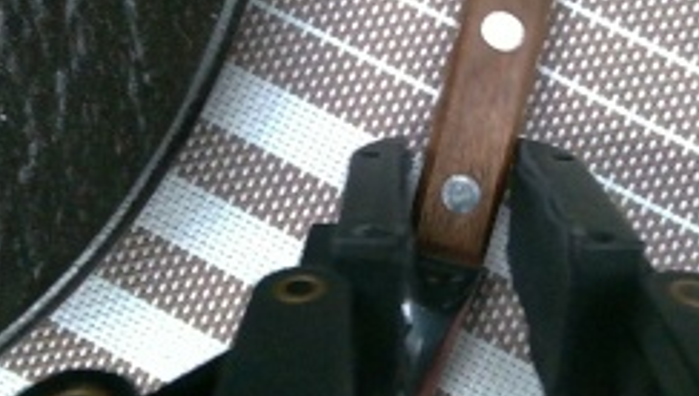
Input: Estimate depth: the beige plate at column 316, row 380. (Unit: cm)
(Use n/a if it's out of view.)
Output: n/a
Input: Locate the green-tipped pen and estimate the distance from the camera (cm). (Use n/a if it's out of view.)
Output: n/a
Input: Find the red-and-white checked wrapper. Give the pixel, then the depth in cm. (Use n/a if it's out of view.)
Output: n/a
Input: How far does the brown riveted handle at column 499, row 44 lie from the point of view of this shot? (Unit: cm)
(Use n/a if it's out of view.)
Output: 8.6 cm.
